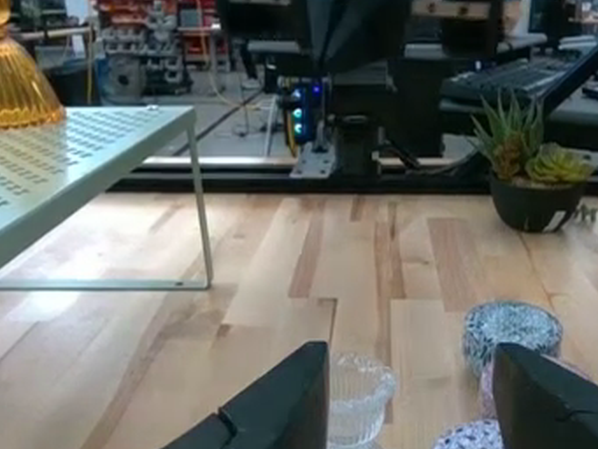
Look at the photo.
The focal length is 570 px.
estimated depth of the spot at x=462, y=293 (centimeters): 47.4
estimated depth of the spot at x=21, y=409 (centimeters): 34.2
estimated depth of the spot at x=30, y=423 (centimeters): 33.1
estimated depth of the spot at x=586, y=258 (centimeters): 53.7
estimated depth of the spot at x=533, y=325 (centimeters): 34.8
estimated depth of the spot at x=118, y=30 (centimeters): 367.1
